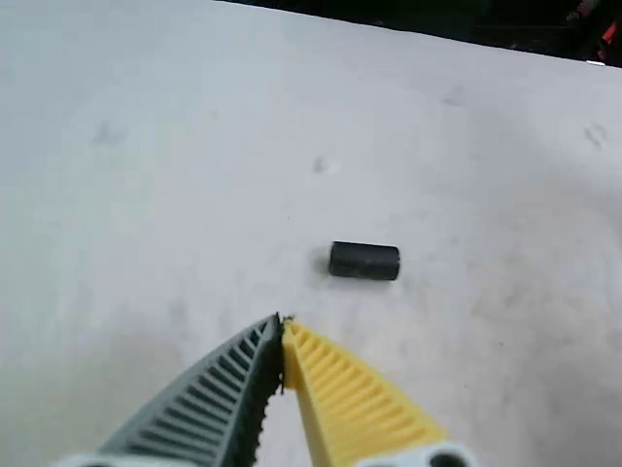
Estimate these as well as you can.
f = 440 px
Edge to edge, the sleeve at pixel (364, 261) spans 2 cm.
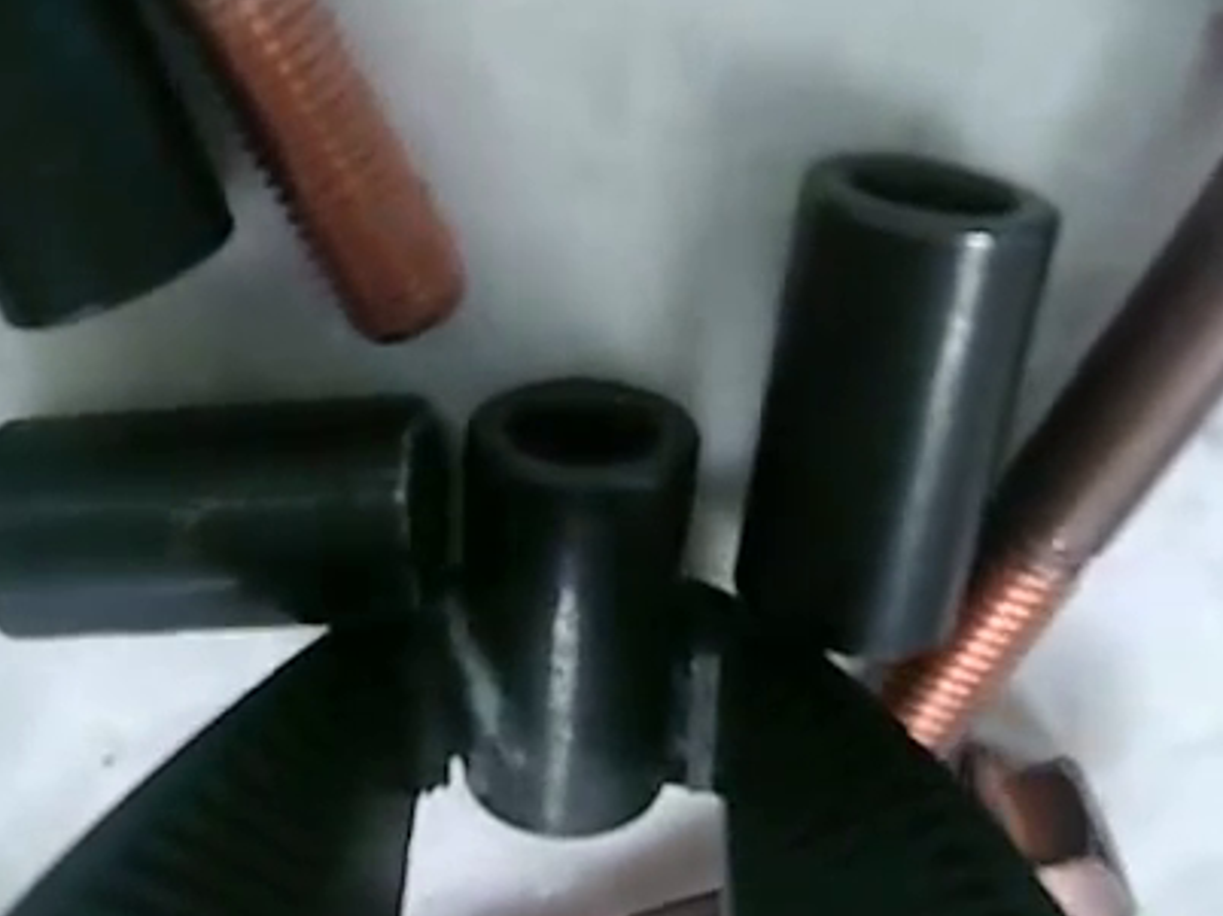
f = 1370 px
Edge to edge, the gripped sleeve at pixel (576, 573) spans 2 cm.
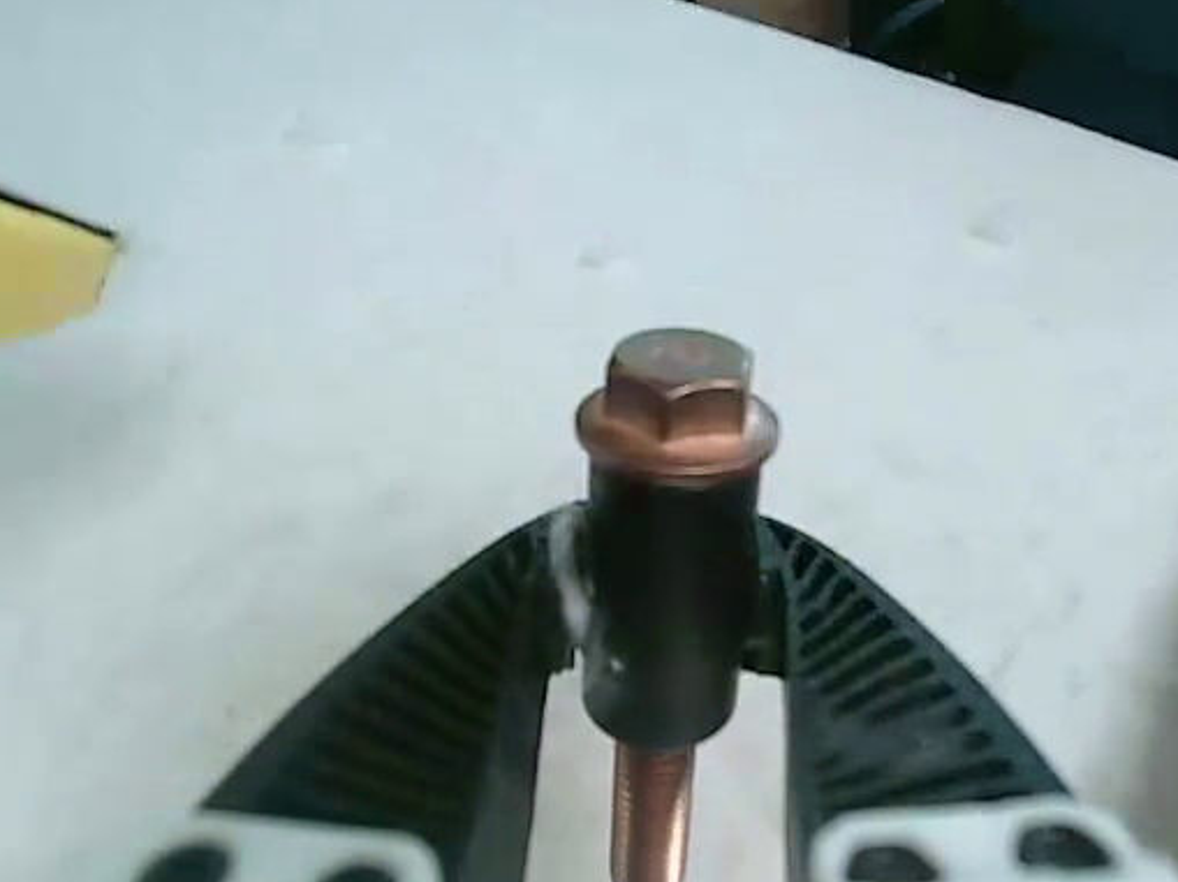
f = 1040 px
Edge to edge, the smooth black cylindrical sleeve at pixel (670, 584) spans 2 cm.
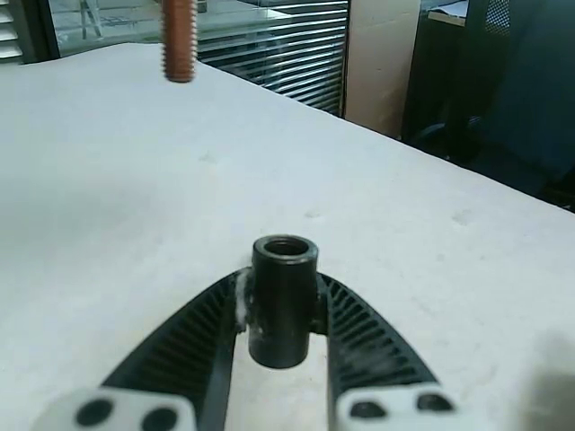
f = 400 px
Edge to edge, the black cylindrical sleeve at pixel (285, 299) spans 2 cm.
